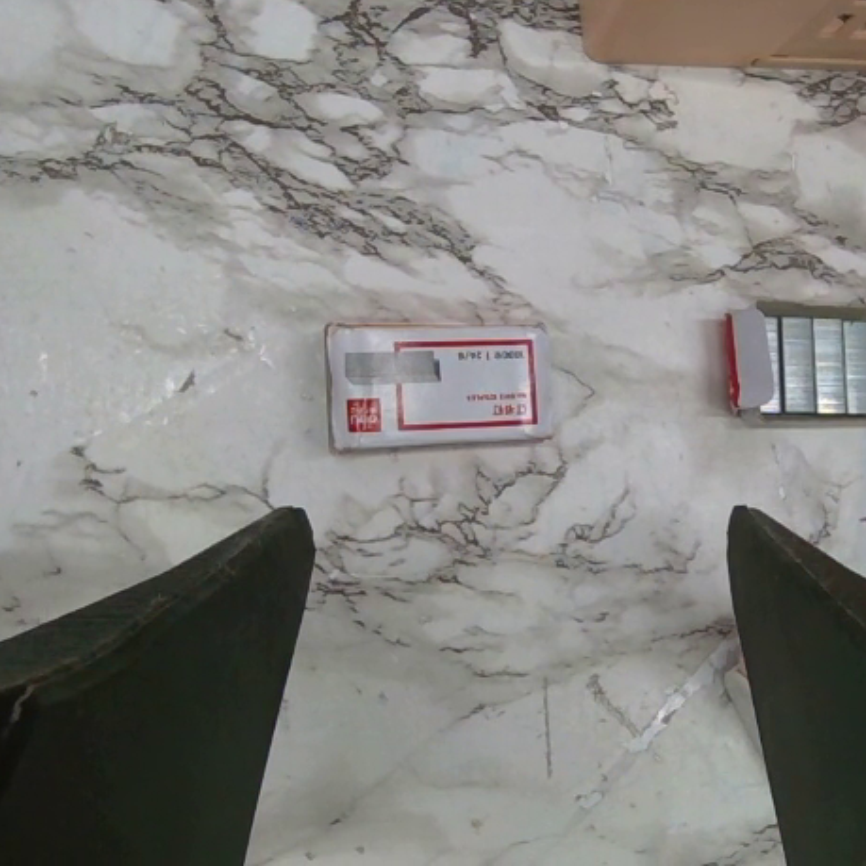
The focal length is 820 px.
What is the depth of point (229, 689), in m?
0.11
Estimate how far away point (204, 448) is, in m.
0.24
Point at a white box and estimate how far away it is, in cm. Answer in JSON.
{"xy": [429, 383], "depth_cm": 24.8}
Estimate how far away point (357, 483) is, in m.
0.26
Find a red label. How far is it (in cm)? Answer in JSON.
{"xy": [363, 404], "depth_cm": 24.2}
